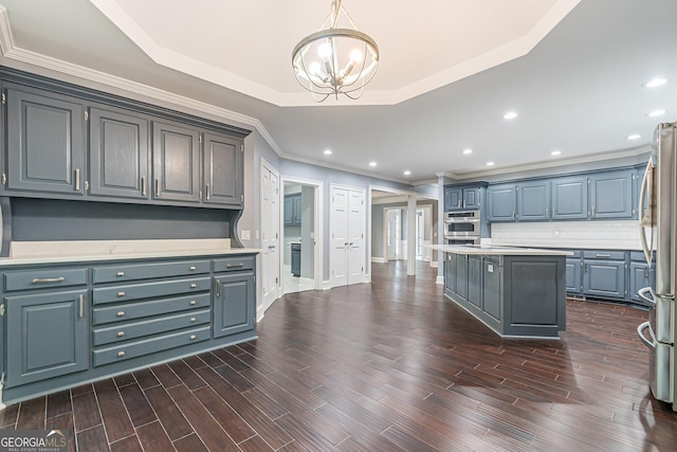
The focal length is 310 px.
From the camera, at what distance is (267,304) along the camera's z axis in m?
4.53

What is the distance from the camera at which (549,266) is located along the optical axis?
3.32 meters

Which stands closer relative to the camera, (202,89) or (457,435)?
(457,435)

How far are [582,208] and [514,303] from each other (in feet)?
11.3

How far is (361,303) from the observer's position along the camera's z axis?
495 centimetres

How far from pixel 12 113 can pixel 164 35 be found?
1215mm

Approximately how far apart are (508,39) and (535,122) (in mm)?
1861

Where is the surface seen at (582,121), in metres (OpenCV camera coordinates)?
(3.05, -1.31, 3.84)

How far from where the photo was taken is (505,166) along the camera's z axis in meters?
6.40

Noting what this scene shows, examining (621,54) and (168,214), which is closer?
(621,54)

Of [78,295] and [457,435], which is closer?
[457,435]

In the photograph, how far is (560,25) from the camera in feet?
6.72

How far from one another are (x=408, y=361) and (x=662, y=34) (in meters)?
3.08

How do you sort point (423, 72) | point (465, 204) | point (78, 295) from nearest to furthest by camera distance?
point (78, 295) < point (423, 72) < point (465, 204)

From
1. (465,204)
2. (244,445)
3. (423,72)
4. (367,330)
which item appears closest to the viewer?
(244,445)

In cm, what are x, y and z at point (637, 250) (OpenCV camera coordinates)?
(464, 38, 475)

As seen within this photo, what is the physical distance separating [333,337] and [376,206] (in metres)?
8.76

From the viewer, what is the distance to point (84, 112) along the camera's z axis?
8.17 ft

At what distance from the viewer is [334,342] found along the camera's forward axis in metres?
3.22

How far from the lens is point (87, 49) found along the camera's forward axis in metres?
2.33

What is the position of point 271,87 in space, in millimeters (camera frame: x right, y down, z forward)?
(-703, -1449, 3203)

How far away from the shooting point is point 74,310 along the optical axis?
2283mm

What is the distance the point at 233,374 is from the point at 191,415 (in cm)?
57
